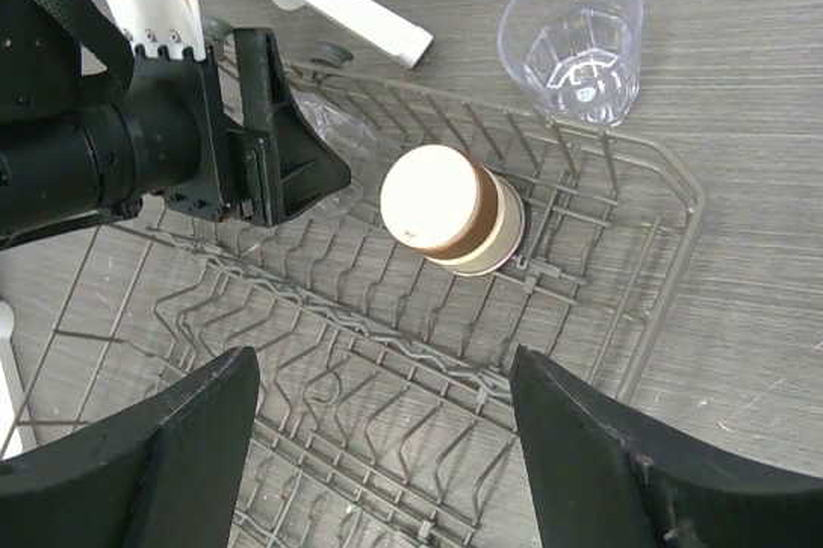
**Question:** sideways move needed to align with the tan-brown opaque cup located at (445, 206)?
**Answer:** Right: 0.034 m.

**Question:** Robot, is the dish rack located at (385, 529) under 0.17 m from your finger tips? (Y/N)
**Answer:** N.

**Question:** Determine if the end effector, advanced 0.091 m along its pointing direction, would still be short of the tan-brown opaque cup located at (445, 206). (Y/N)
**Answer:** Y.

